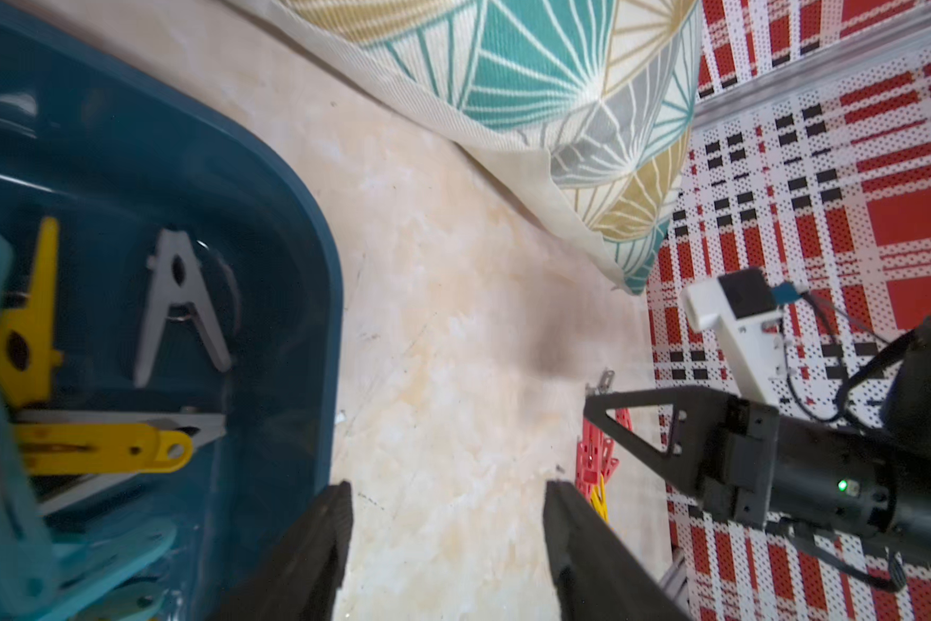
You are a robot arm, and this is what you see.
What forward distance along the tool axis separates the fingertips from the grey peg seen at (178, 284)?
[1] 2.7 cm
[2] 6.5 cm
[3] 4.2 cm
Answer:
2
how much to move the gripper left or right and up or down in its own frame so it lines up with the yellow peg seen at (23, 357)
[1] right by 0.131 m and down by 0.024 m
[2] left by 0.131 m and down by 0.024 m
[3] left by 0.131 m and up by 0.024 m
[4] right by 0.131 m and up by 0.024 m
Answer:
3
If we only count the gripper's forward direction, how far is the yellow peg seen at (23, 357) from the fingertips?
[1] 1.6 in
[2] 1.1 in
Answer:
2
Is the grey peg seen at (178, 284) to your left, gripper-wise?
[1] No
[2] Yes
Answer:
2
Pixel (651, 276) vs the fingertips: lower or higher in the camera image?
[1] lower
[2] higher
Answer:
2
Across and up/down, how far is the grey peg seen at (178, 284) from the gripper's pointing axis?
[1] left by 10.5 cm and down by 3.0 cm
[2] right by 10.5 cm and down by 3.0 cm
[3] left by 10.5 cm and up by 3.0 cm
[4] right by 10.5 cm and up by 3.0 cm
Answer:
3
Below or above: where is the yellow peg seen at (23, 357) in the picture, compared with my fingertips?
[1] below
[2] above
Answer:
2
